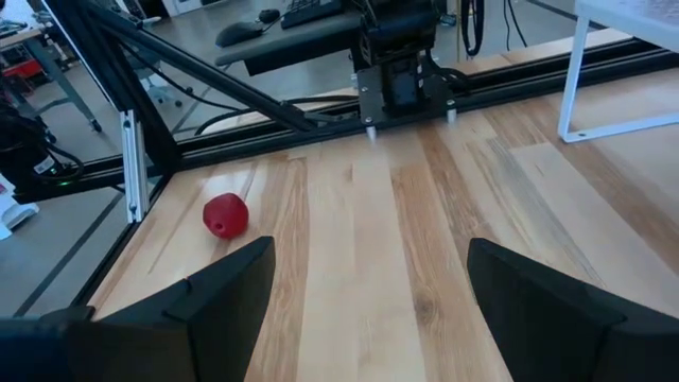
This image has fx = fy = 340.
[request] How far off is the point at (x=441, y=113) from whoever took this picture?
(A) 0.22 m
(B) 0.44 m
[reply] B
[request] How far off is the point at (x=423, y=322) from whoever took this picture?
(A) 0.24 m
(B) 0.38 m
(C) 0.60 m
[reply] A
[request] How far off is the point at (x=428, y=125) from whoever took this picture?
(A) 1.57 m
(B) 0.84 m
(C) 0.45 m
(D) 2.92 m
[reply] C
[request] How far off is the point at (x=421, y=131) from whoever took this picture?
(A) 0.09 m
(B) 0.45 m
(C) 0.26 m
(D) 0.16 m
[reply] B
[request] How far off is the point at (x=25, y=241) from whoever took this picture?
(A) 0.73 m
(B) 2.07 m
(C) 1.23 m
[reply] B
[request] How far off is the point at (x=525, y=65) from whoever took this picture?
(A) 0.94 m
(B) 0.48 m
[reply] B
[request] Can you measure the point at (x=525, y=65) to the point at (x=441, y=113)?
(A) 0.10 m
(B) 0.16 m
[reply] B
